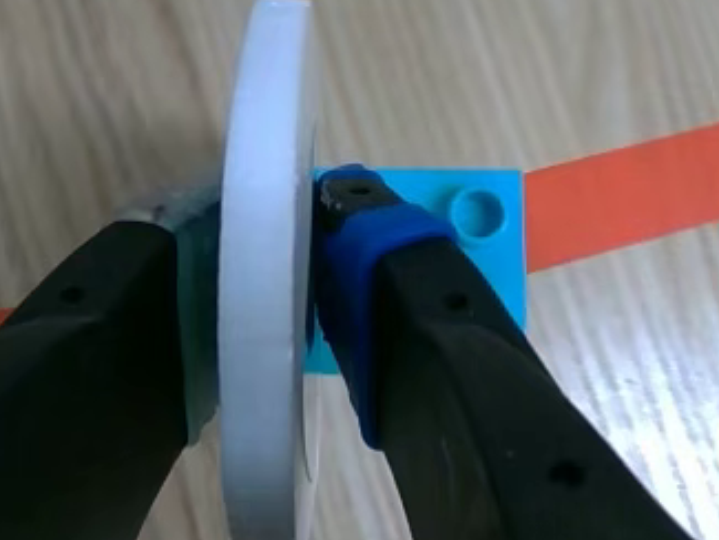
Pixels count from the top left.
Order the surface at (74, 9) and the card at pixel (266, 96) by distance to the camera: which is closest? the card at pixel (266, 96)
Is the surface at (330, 231) further away from the camera than the surface at (618, 240)? Answer yes or no. no
I want to know how far the card at pixel (266, 96) is from the surface at (74, 9). around 102 millimetres
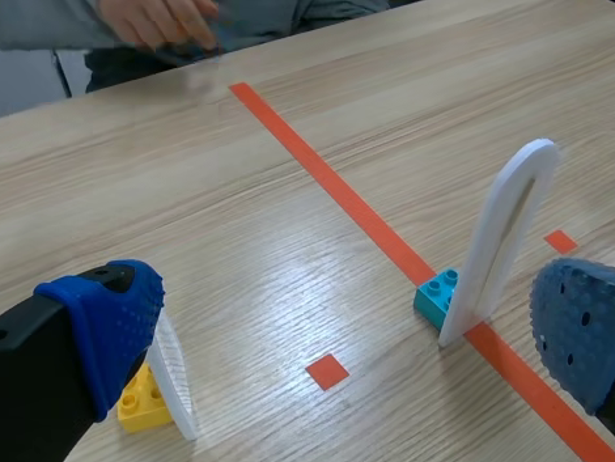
Order the small blue brick at pixel (436, 297) and the surface at (344, 195) by distance to the camera: which is closest? the small blue brick at pixel (436, 297)
Is the surface at (242, 283) further away from the camera than the surface at (43, 441)? Answer yes or no. yes
I want to know how far the small blue brick at pixel (436, 297) is from the surface at (115, 373). around 264 millimetres
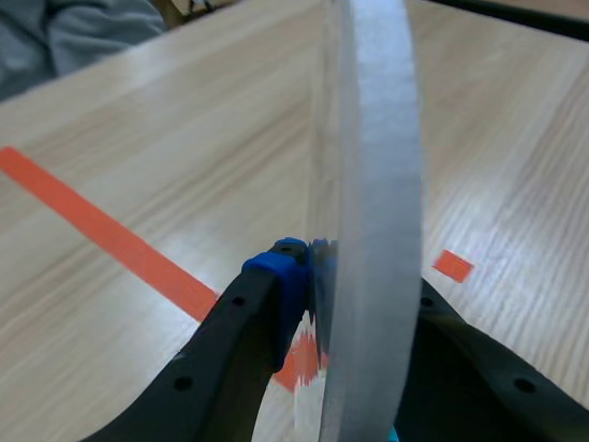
Order the surface at (72, 387) and the card at pixel (369, 221) by distance to the camera: which is closest? the card at pixel (369, 221)
Is the surface at (302, 190) further away from the camera than the surface at (435, 118)? Answer yes or no. no
I want to know how far the card at pixel (369, 221) is from the surface at (523, 86). around 452 millimetres
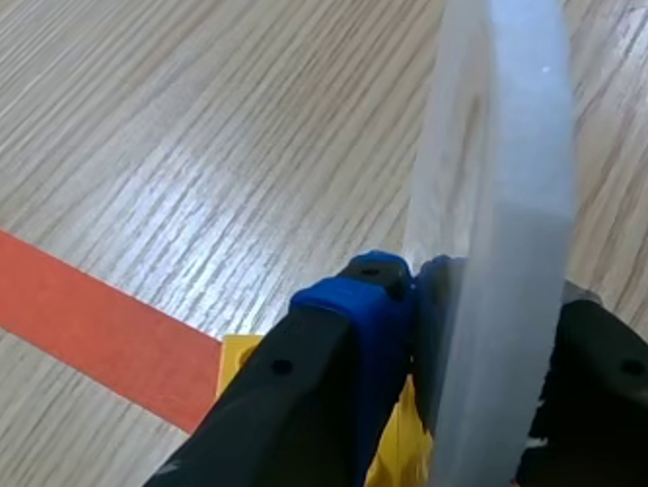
Order the surface at (133, 394) and the white plaque at pixel (495, 162) by distance to the camera: which is closest? the white plaque at pixel (495, 162)
Is the surface at (189, 293) further away from the camera than the yellow block at pixel (378, 484)? Answer yes or no. yes
I want to know how far the yellow block at pixel (378, 484) is from the surface at (39, 131). around 137 millimetres
